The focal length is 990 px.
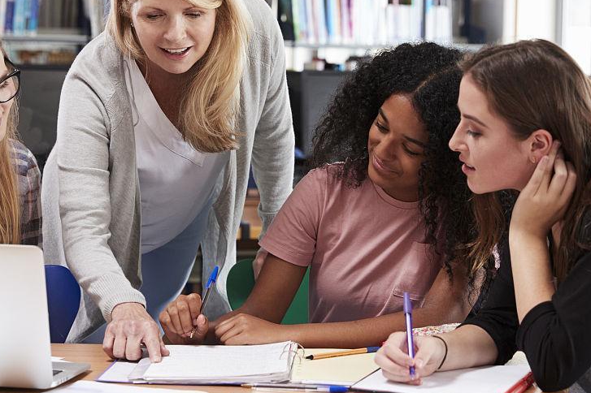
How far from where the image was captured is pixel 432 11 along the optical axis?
5868 millimetres

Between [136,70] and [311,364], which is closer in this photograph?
[311,364]

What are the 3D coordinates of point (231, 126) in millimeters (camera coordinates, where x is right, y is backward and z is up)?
(-128, -1965, 140)

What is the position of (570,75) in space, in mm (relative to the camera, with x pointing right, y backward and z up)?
(401, -1441, 176)

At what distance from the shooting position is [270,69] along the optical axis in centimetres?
205

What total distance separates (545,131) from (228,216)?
2.95 feet

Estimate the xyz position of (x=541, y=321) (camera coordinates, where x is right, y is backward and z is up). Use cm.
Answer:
(34, -137, -17)

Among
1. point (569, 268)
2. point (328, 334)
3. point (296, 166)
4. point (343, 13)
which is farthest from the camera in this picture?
point (343, 13)

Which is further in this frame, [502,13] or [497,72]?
[502,13]

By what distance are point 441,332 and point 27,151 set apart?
0.98 meters

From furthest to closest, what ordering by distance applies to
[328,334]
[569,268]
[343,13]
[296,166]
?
1. [343,13]
2. [296,166]
3. [328,334]
4. [569,268]

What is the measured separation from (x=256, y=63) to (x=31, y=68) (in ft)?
4.52

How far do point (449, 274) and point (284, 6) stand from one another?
405cm

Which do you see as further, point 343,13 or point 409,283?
point 343,13

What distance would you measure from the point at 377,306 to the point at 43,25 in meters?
4.04

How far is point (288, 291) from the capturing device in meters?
1.91

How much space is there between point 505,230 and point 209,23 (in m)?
0.66

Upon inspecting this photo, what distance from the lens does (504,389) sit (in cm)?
137

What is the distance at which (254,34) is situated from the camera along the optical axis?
199 centimetres

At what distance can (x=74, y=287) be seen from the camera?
73.9 inches

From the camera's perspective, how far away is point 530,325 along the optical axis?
54.5 inches

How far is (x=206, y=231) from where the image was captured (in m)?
2.25

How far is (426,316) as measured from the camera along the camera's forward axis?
1.79 metres
